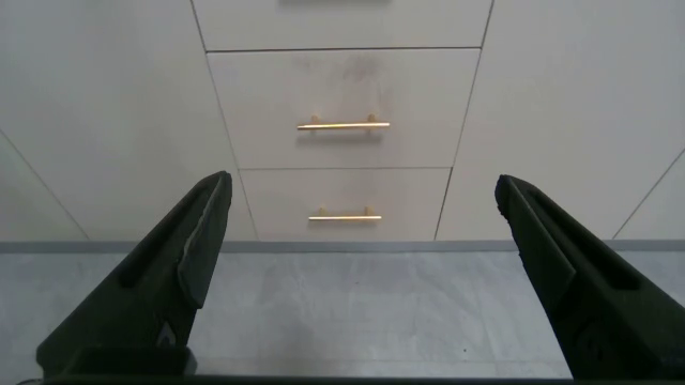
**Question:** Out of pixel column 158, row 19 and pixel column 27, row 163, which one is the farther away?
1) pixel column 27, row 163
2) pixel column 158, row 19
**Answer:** 1) pixel column 27, row 163

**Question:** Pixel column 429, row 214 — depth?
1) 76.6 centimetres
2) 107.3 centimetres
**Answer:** 1) 76.6 centimetres

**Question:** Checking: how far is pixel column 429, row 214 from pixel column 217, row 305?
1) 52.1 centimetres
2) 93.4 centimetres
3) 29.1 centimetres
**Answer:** 1) 52.1 centimetres

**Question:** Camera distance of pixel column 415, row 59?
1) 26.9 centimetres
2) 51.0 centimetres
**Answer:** 2) 51.0 centimetres

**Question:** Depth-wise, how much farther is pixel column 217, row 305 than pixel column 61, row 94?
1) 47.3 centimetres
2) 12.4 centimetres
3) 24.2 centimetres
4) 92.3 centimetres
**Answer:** 3) 24.2 centimetres

